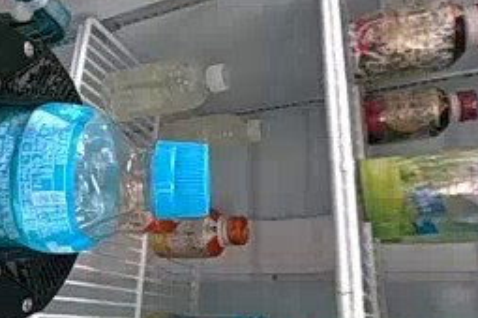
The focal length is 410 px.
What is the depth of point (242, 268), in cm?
64.7
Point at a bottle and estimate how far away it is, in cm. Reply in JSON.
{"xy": [164, 86], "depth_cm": 45.6}
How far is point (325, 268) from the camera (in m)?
0.60
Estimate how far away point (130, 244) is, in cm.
52.6
